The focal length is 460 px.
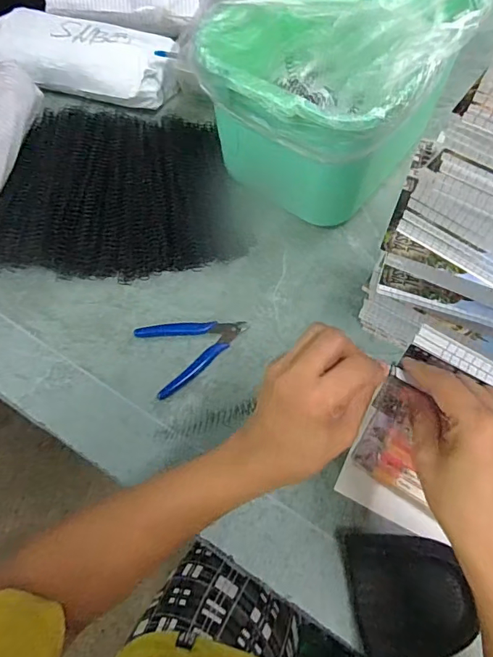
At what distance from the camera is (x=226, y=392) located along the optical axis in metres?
0.511

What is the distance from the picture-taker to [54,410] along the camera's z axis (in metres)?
0.509

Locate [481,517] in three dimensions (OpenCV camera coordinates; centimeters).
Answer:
(13.1, 10.5, 25.5)

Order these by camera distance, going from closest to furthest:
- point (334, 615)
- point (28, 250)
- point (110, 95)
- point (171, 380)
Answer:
point (334, 615) → point (171, 380) → point (28, 250) → point (110, 95)

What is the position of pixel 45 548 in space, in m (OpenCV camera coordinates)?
(-0.140, 0.152, 0.340)

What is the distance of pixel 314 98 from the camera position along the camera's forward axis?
2.055 feet

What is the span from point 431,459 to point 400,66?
40.7 centimetres

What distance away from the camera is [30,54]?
716 mm

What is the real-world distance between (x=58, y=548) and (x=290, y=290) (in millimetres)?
354

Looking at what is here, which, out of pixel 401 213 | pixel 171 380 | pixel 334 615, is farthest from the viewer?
pixel 171 380

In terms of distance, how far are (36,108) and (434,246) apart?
58.1 centimetres

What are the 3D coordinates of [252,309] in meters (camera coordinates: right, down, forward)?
(0.007, -0.024, 0.557)

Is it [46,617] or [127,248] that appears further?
[127,248]

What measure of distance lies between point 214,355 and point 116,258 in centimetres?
17.9

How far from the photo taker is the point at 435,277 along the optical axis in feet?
1.339

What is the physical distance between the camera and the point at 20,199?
0.580 metres

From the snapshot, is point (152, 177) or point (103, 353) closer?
point (103, 353)

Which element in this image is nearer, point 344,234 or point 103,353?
point 103,353

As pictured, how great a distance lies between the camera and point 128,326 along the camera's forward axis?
0.554 metres

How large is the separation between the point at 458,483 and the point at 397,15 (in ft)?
1.782

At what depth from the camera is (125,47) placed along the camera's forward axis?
26.53 inches

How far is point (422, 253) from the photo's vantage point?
14.33 inches

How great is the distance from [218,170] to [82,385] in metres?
0.332
